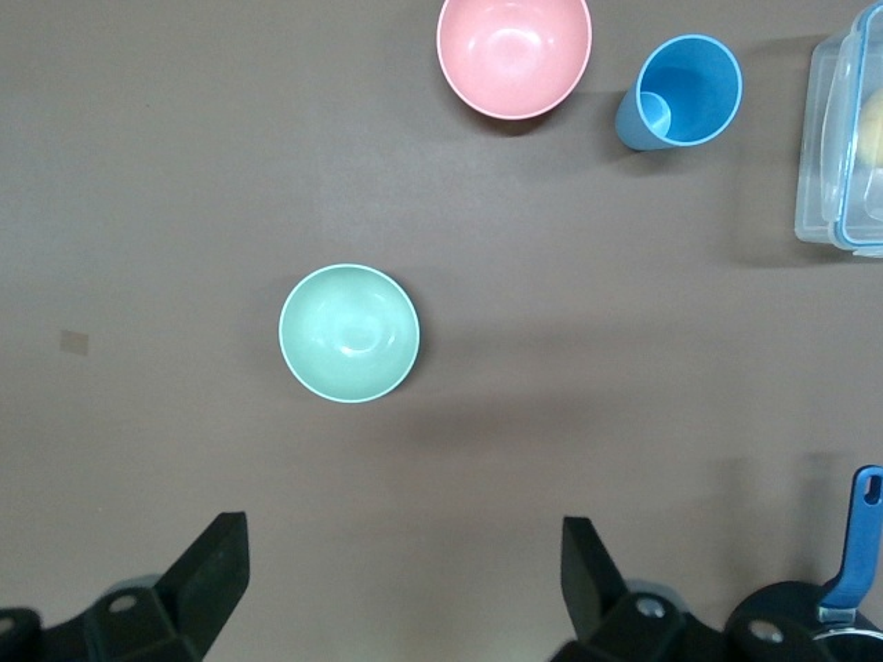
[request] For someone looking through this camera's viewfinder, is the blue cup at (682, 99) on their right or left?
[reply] right
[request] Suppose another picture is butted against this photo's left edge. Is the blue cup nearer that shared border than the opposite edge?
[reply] no
